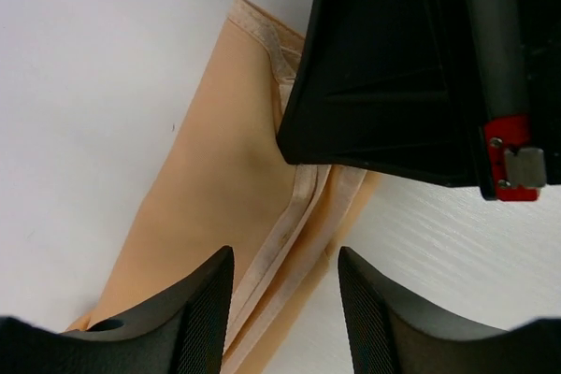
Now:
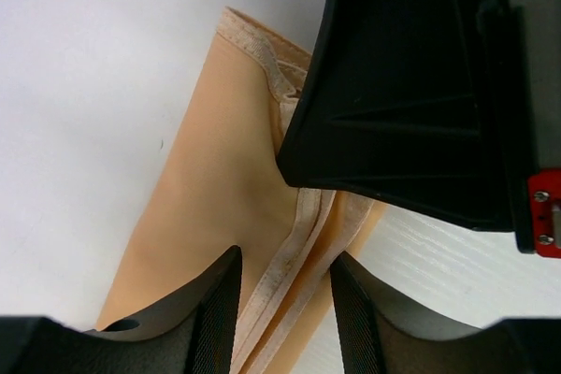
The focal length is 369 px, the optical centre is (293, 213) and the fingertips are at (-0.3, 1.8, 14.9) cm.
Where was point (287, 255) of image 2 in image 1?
[283, 229]
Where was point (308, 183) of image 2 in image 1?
[305, 159]
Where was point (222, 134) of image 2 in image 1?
[228, 117]
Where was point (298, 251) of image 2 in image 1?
[294, 225]
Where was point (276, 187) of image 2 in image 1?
[275, 165]
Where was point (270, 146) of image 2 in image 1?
[271, 125]
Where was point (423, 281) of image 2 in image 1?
[417, 256]
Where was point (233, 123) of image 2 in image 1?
[238, 107]
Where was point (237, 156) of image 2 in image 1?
[240, 137]
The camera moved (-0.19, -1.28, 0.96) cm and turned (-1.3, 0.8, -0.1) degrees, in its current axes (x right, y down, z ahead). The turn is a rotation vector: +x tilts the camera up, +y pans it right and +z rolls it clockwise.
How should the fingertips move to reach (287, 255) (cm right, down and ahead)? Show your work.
Same point in image 1: (283, 229)
Lens distortion: small
With the camera's turn undone = (283, 229) rotated by (1.3, -0.8, 0.1) degrees = (278, 221)
Disparity in y = 221 - 255 = -34 px
Pixels from centre = 221 - 213 = 8 px
Depth = (focal length × move down - pixels from centre × move ahead) / disparity = (369 × (-1.28) - 8 × 0.96) / (-34) = (-472.32 - 7.68) / (-34) = -480 / (-34) = 14.1 cm
Right of the camera = (x - centre x) × depth / focal length = (287 - 293) × 14.1 / 369 = -0.2 cm
Down from the camera = (y - centre y) × depth / focal length = (255 - 213) × 14.1 / 369 = 1.6 cm
Offset = (right, down, depth) - fingertips = (-0.2, 1.6, 14.1) - (-0.3, 1.8, 14.9) = (0.1, -0.2, -0.8) cm
Between the fingers? yes
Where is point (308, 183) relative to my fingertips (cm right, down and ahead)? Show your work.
Same point in image 1: (305, 159)
Lens distortion: small
With the camera's turn undone = (305, 159) rotated by (1.3, -0.8, 0.1) degrees = (300, 150)
Disparity in y = 150 - 183 = -33 px
Pixels from centre = 150 - 213 = -63 px
Depth = (focal length × move down - pixels from centre × move ahead) / disparity = (369 × (-1.28) - (-63) × 0.96) / (-33) = (-472.32 - (-60.48)) / (-33) = -411.84 / (-33) = 12.5 cm
Right of the camera = (x - centre x) × depth / focal length = (308 - 293) × 12.5 / 369 = 0.5 cm
Down from the camera = (y - centre y) × depth / focal length = (183 - 213) × 12.5 / 369 = -1.0 cm
Offset = (right, down, depth) - fingertips = (0.5, -1.0, 12.5) - (-0.3, 1.8, 14.9) = (0.8, -2.8, -2.4) cm
Between the fingers? no
